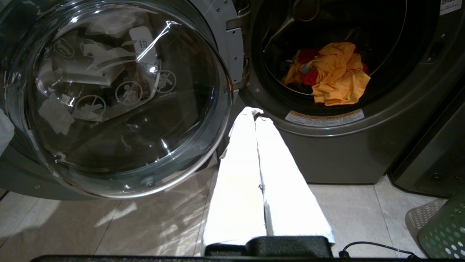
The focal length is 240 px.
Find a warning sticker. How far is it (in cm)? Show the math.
Position in the image: (296, 117)
Opposite edges: (286, 119), (364, 117)
Size in pixels = √((364 - 286)² + (119 - 117)²) = 78 px
True size ≈ 24.3 cm
Distance from the camera = focal length × true size / size in pixels = 240 × 24.3 / 78 = 74.8 cm
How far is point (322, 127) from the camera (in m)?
0.771
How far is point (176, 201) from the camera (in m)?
0.931
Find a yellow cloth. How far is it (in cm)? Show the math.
Position in the image: (343, 79)
Opposite edges: (339, 42), (341, 104)
Size in pixels = √((341 - 339)² + (104 - 42)²) = 62 px
True size ≈ 20.4 cm
Distance from the camera = focal length × true size / size in pixels = 240 × 20.4 / 62 = 79.0 cm
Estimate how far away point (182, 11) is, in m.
0.436
